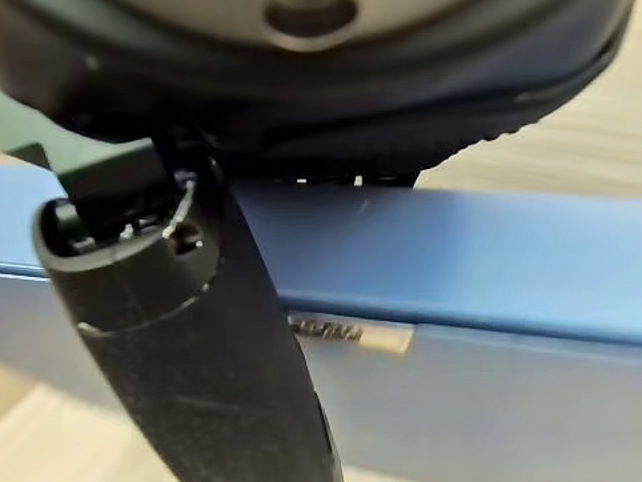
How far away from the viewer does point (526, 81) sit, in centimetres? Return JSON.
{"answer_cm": 6.0}
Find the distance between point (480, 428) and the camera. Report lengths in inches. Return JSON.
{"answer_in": 4.9}
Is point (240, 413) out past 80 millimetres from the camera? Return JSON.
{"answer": false}
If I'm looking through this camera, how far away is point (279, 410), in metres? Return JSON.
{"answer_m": 0.069}
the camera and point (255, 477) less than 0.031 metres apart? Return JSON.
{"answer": false}
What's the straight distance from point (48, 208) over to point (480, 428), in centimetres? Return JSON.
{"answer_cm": 12.9}
